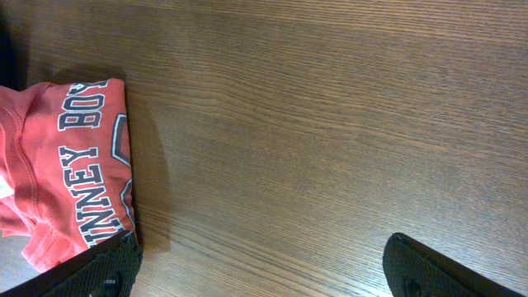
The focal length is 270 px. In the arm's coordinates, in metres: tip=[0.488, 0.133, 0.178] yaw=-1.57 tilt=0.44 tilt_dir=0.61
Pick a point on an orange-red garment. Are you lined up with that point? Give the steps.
Orange-red garment: pixel (67, 172)
Spot straight below the gripper: (309, 169)
Gap right in the image ~ -0.258 m
Gap up in the image ~ -0.008 m
Image right, in the arm's axes = (cos(yaw), sin(yaw)) = (cos(-1.57), sin(-1.57)) = (0.001, -1.000)
Image up, in the arm's axes = (-sin(yaw), cos(yaw)) = (1.000, 0.001)
Move = gap right * image right + gap up * image up = -0.258 * (0.001, -1.000) + (-0.008) * (1.000, 0.001) = (-0.008, 0.258) m
Goal = tip + move = (0.488, 0.133) + (-0.008, 0.258) = (0.480, 0.391) m
Length of the move = sqrt((-0.008)**2 + 0.258**2) = 0.258 m
Lined up (within 0.02 m)? 0.258 >= 0.02, so no
